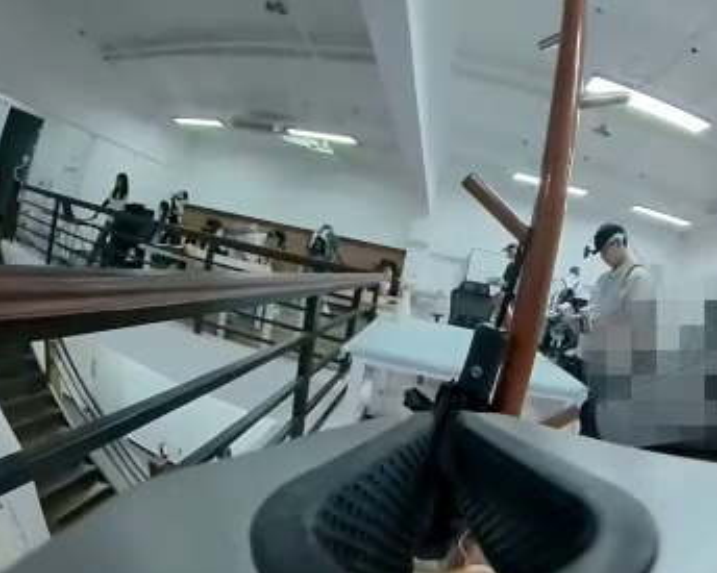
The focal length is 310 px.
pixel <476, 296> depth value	13 feet
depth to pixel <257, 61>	15 feet
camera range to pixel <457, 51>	11 feet
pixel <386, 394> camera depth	10 feet
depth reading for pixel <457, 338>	6 feet
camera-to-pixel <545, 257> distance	1 foot
